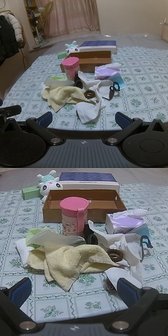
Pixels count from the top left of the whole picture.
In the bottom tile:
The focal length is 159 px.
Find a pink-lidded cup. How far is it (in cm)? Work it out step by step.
Location: (73, 217)
Edge pixels: (74, 196), (74, 235)
Size in the image = 235 - 196 = 39 px
Physical size: about 13.0 cm
Distance = focal length * physical size / size in the image = 159 * 13.0 / 39 = 53.0 cm
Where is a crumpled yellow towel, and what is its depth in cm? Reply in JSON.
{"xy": [69, 262], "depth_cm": 41.8}
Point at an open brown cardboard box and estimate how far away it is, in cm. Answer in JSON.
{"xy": [101, 214], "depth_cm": 61.7}
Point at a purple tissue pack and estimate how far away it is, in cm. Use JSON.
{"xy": [125, 223], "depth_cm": 52.2}
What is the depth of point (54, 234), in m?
0.465
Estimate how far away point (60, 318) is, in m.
0.340
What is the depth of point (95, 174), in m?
1.003
